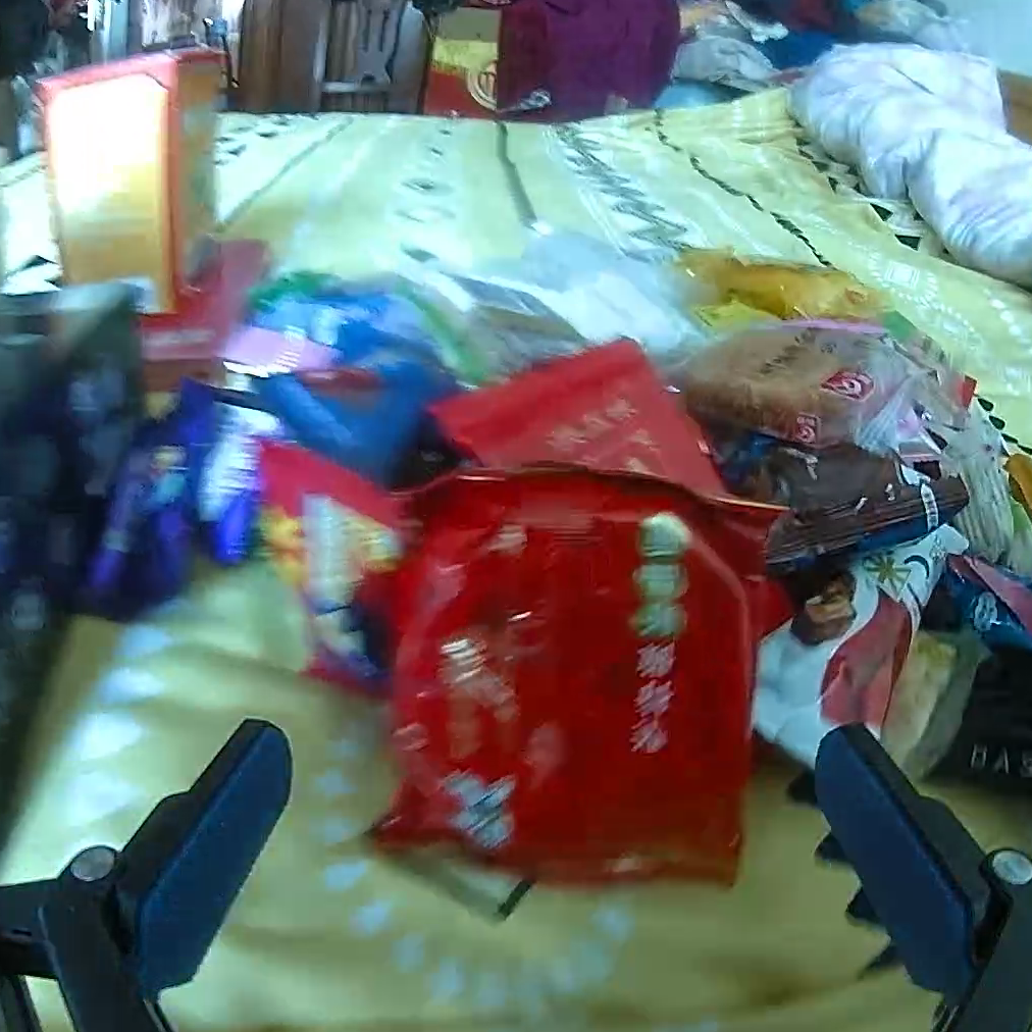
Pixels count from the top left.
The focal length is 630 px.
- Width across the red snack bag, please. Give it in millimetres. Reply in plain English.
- It measures about 70 mm.
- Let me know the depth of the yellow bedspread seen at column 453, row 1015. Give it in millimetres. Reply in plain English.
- About 102 mm from the camera.
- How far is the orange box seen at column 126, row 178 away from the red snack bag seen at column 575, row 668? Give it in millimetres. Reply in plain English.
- Approximately 290 mm.
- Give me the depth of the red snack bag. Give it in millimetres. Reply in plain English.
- Approximately 112 mm.
